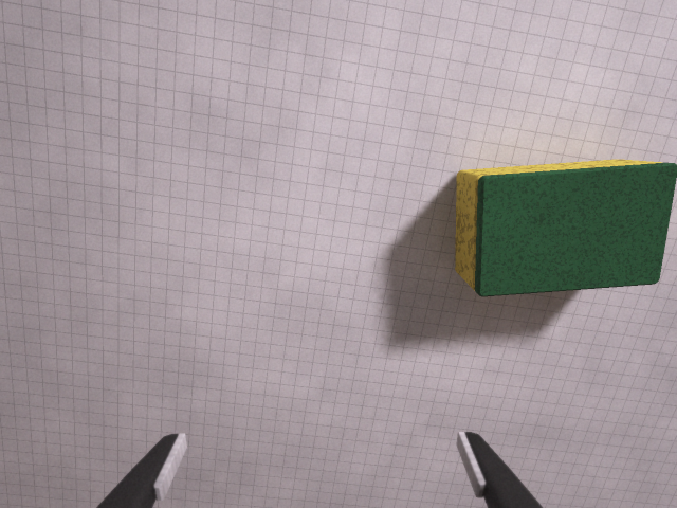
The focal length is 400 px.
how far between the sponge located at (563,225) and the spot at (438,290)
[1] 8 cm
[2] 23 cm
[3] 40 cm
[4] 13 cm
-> [1] 8 cm
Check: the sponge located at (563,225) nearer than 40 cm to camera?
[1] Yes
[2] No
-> [1] Yes
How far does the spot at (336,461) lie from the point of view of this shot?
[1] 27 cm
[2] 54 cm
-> [1] 27 cm
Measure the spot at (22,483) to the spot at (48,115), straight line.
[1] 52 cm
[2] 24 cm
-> [2] 24 cm
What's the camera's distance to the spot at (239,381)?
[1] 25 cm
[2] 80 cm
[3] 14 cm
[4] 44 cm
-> [1] 25 cm
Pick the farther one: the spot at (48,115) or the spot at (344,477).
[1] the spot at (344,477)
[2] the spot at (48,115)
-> [1] the spot at (344,477)
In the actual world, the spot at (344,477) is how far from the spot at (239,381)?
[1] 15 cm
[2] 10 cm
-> [2] 10 cm
